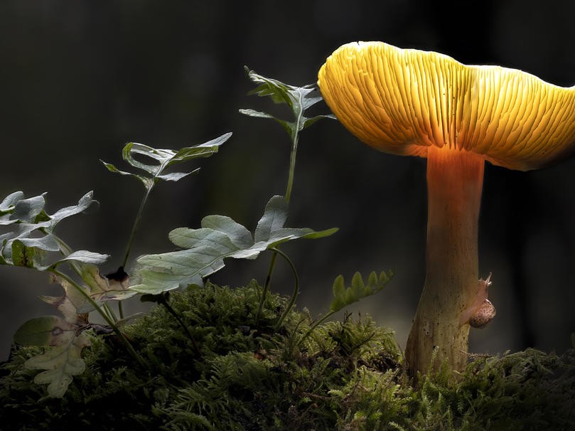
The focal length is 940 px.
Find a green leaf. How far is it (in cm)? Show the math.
Location: (216, 247)
Opposite edges: (129, 287), (335, 229)
Span in the image = sqrt((335 - 129)**2 + (287 - 229)**2) = 214 px
Real span ~ 5.9 cm
Distance from the camera = focal length * real span / span in the image = 940 * 5.9 / 214 = 25.9 cm
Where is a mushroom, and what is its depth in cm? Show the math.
Location: (457, 158)
Opposite edges: (457, 62), (457, 369)
Span in the image = 369 - 62 = 307 px
Real span ~ 9.2 cm
Distance from the camera = focal length * real span / span in the image = 940 * 9.2 / 307 = 28.2 cm
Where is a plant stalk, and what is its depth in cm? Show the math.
Location: (103, 315)
Opposite edges: (55, 269), (146, 365)
Span in the image = sqrt((146 - 55)**2 + (365 - 269)**2) = 132 px
Real span ~ 3.9 cm
Distance from the camera = focal length * real span / span in the image = 940 * 3.9 / 132 = 27.8 cm
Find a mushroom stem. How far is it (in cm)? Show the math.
Location: (448, 262)
Opposite edges: (436, 370), (459, 151)
Span in the image = sqrt((459 - 436)**2 + (370 - 151)**2) = 220 px
Real span ~ 6.9 cm
Distance from the camera = focal length * real span / span in the image = 940 * 6.9 / 220 = 29.5 cm
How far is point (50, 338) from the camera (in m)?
0.262
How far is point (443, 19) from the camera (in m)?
0.361
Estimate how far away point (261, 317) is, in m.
0.305
